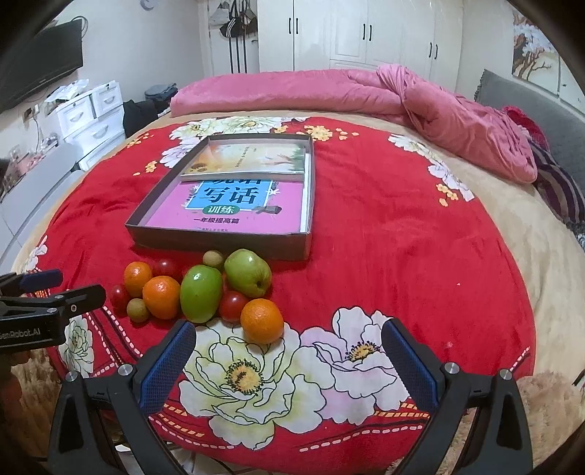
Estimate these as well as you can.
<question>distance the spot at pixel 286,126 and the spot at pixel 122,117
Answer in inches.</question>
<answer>approx. 57.6 inches</answer>
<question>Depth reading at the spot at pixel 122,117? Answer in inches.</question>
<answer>approx. 40.3 inches</answer>
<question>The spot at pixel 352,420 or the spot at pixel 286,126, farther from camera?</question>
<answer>the spot at pixel 286,126</answer>
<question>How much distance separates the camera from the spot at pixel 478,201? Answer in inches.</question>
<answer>approx. 11.5 inches</answer>
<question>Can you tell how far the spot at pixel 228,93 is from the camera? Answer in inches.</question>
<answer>approx. 26.0 inches</answer>
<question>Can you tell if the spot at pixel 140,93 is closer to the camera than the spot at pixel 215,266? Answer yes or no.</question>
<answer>no</answer>
